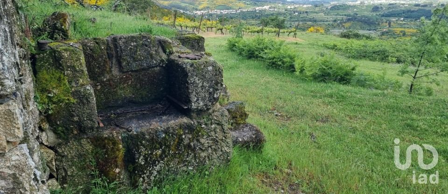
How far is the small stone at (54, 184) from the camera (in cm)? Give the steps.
Edges: (47, 186), (60, 186)
Real span ≈ 12.4 cm
Apparent span = 60 - 47 = 13 px
Focal length ≈ 300 px
Distance from the camera = focal length × real span / apparent span = 300 × 12.4 / 13 = 286.2 cm
